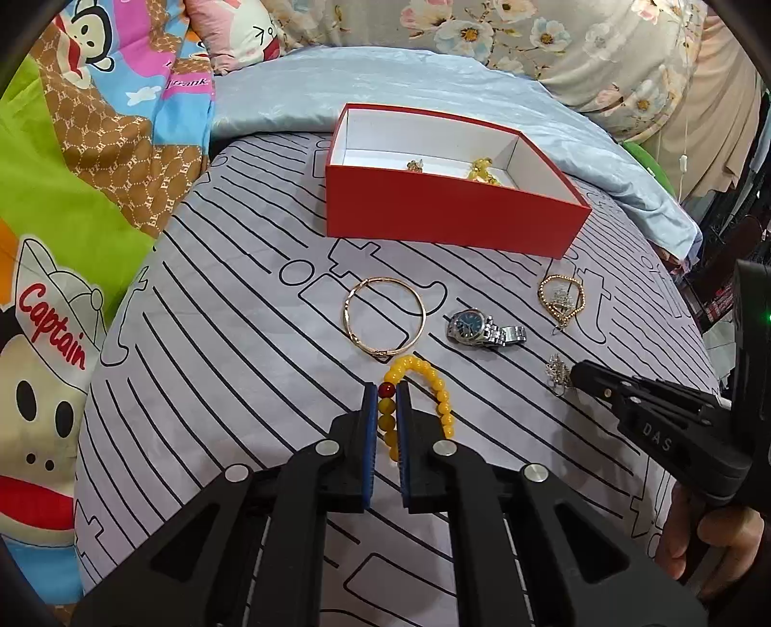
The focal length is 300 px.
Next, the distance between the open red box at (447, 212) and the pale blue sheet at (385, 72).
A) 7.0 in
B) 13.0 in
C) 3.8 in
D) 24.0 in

D)

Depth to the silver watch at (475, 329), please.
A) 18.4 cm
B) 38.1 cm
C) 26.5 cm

A)

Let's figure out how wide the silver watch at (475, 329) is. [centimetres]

2.0 cm.

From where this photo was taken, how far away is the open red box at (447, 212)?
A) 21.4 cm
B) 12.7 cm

A)

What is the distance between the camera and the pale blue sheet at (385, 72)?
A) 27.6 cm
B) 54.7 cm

B)

